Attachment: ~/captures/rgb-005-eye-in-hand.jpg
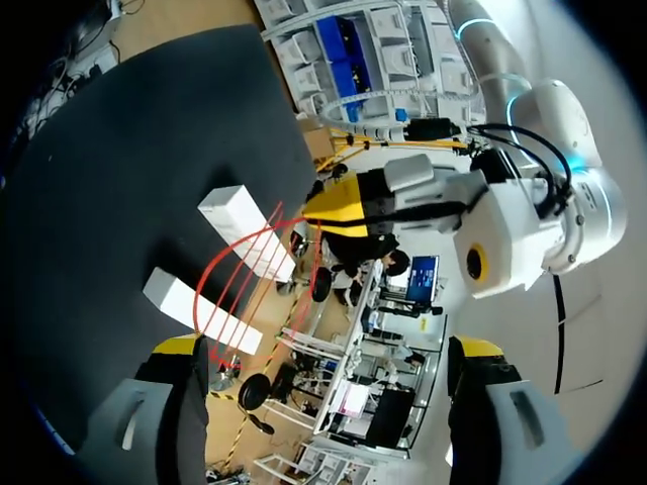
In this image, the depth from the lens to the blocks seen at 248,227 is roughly 0.4 m.
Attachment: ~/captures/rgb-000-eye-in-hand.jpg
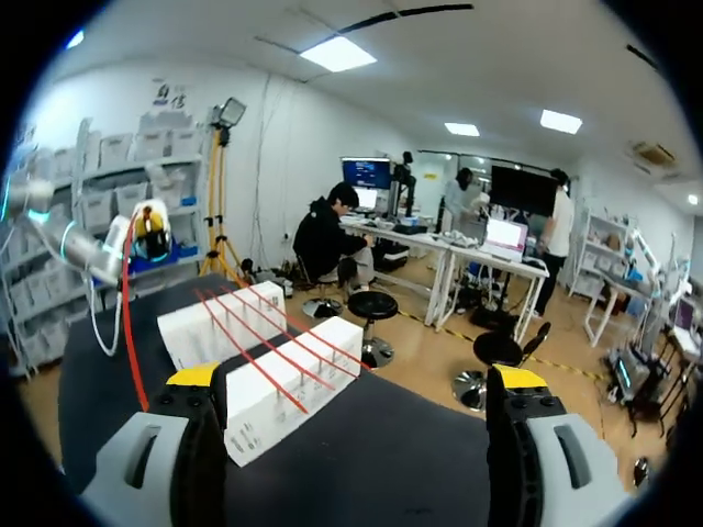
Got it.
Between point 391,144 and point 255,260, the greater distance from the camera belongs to point 391,144.
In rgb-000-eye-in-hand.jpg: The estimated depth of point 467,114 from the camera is 2.9 m.
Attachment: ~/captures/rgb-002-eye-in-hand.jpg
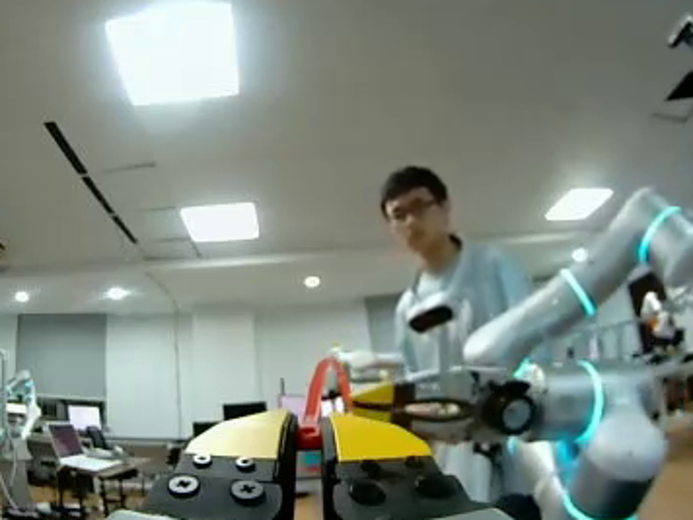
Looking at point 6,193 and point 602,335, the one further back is point 602,335.
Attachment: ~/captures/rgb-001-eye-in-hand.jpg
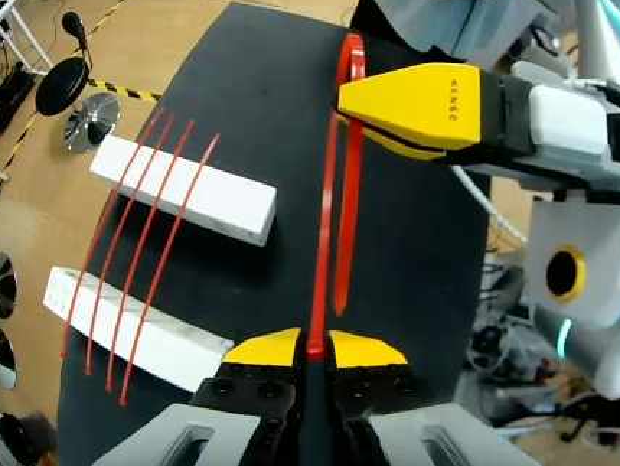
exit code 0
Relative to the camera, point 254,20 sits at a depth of 0.6 m.
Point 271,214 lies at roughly 0.4 m from the camera.
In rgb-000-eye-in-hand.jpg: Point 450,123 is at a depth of 3.5 m.
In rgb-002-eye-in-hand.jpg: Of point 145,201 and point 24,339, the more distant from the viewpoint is point 24,339.
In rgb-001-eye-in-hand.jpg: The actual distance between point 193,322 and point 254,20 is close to 0.6 m.
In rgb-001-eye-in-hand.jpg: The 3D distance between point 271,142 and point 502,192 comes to 1.5 m.
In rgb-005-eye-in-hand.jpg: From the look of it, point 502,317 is 2.2 m from the camera.
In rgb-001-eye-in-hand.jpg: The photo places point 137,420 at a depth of 0.4 m.
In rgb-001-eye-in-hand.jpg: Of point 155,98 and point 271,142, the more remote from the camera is point 155,98.
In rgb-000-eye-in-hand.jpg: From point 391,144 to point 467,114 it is 2.0 m.
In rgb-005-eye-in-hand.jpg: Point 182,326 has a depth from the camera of 0.4 m.
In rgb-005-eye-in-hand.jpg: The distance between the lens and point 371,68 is 1.4 m.
